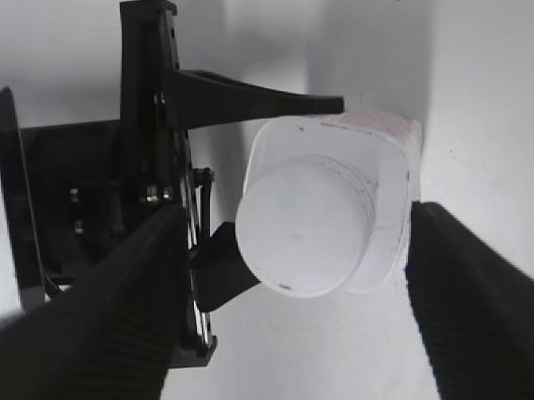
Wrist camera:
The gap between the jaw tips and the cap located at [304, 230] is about 2.1 cm.
